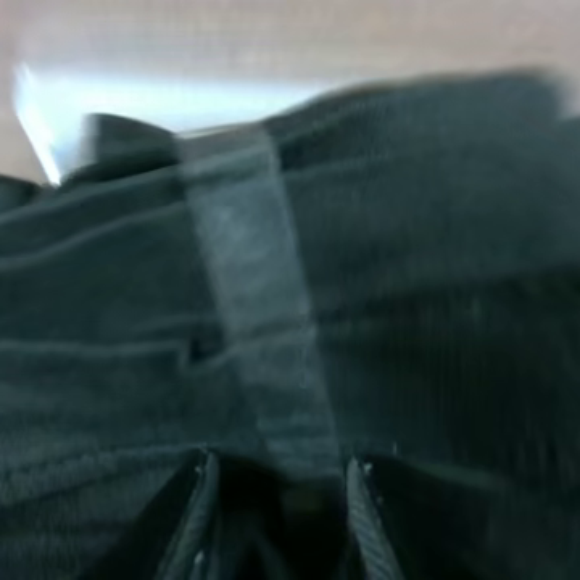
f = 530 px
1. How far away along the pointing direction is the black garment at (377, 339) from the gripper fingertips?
0.093 m along the approach axis.
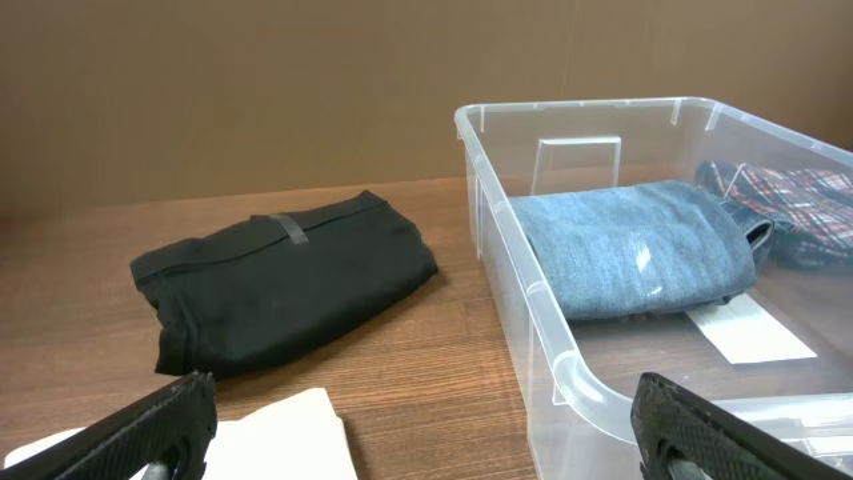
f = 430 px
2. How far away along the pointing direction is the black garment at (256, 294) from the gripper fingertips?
0.219 m along the approach axis.
